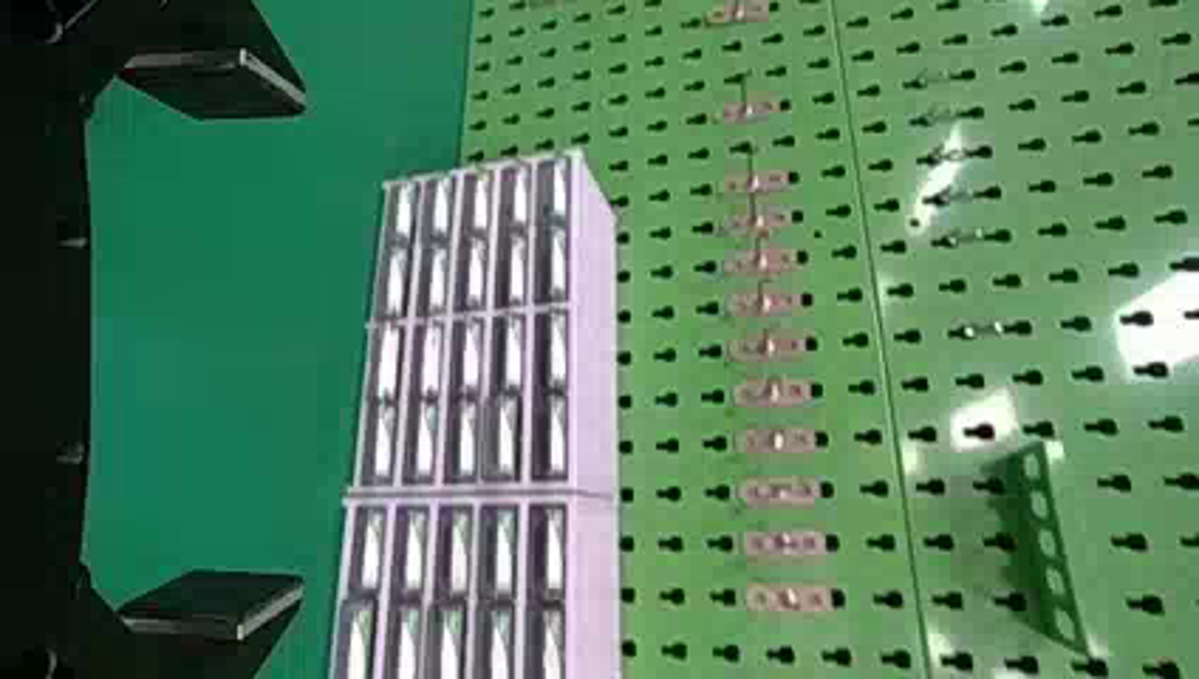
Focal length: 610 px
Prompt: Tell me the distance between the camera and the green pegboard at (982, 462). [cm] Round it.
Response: 56 centimeters.

